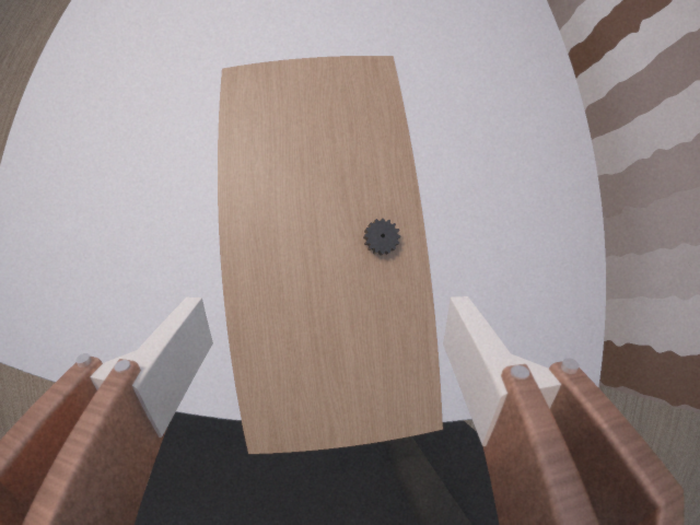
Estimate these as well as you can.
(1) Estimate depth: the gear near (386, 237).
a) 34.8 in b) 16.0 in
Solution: b
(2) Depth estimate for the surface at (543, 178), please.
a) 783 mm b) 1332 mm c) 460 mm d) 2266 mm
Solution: c
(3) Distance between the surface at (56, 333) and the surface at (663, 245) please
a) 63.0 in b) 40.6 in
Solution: b
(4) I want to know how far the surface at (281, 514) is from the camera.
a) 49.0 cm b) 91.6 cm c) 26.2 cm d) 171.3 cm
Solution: a
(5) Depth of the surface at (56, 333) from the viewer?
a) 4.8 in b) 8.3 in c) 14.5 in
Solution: c
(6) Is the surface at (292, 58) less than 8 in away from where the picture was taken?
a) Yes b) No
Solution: b
